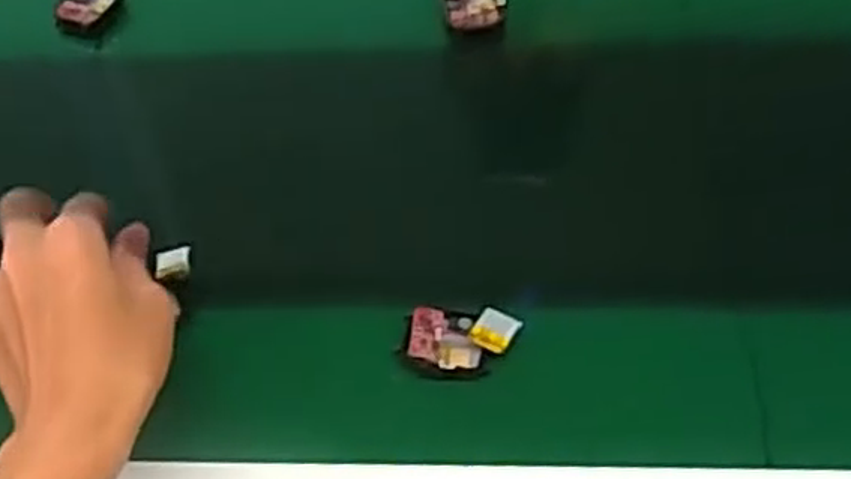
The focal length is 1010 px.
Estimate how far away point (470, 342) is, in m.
0.509
